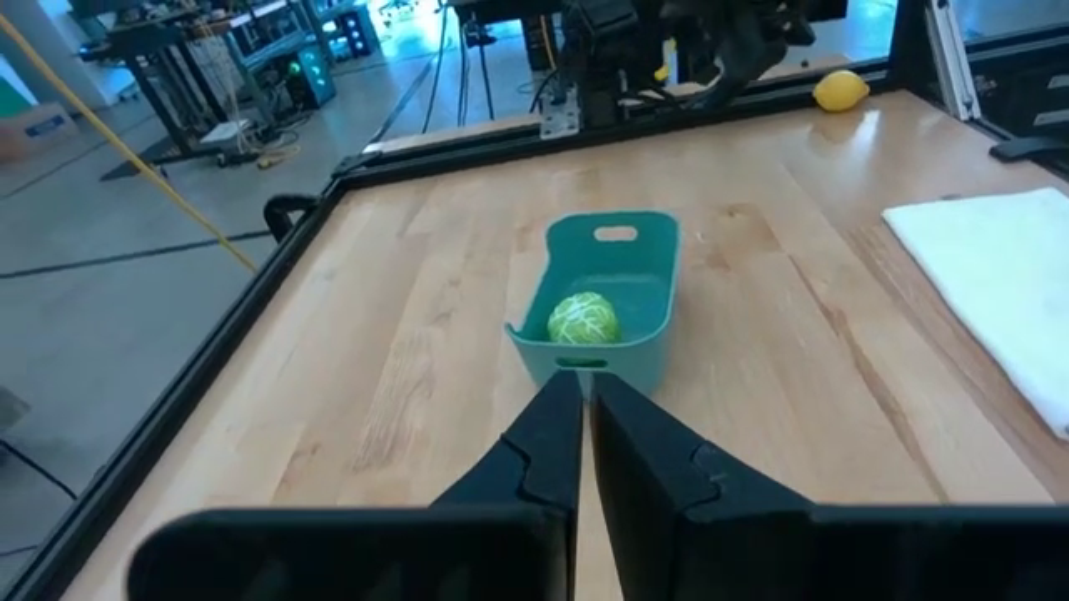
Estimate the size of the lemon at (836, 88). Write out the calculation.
Real span ≈ 4.8 cm
Opposite edges: (825, 76), (854, 106)
Apparent span = √((854 − 825)² + (106 − 76)²) = 42 px
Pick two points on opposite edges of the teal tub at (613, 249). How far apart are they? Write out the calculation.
Real span ≈ 10.3 cm
Opposite edges: (537, 292), (672, 307)
Apparent span = √((672 − 537)² + (307 − 292)²) = 136 px
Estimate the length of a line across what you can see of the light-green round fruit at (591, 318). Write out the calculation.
Real span ≈ 4.5 cm
Opposite edges: (550, 318), (617, 318)
Apparent span = 617 − 550 = 67 px
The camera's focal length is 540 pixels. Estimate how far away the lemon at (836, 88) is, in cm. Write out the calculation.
Distance from the camera = focal length × real span ÷ apparent span = 540 × 4.8 ÷ 42 = 61.7 cm
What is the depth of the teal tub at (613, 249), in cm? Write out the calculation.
Distance from the camera = focal length × real span ÷ apparent span = 540 × 10.3 ÷ 136 = 40.9 cm
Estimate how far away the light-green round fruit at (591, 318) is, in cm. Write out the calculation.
Distance from the camera = focal length × real span ÷ apparent span = 540 × 4.5 ÷ 67 = 36.3 cm
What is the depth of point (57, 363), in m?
2.150
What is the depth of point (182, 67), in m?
3.812
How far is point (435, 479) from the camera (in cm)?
33.1
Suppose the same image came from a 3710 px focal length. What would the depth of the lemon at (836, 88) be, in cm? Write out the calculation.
Distance from the camera = focal length × real span ÷ apparent span = 3710 × 4.8 ÷ 42 = 424.0 cm
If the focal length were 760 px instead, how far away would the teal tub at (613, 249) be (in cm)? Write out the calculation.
Distance from the camera = focal length × real span ÷ apparent span = 760 × 10.3 ÷ 136 = 57.6 cm
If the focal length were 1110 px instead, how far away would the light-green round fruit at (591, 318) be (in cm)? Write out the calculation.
Distance from the camera = focal length × real span ÷ apparent span = 1110 × 4.5 ÷ 67 = 74.6 cm
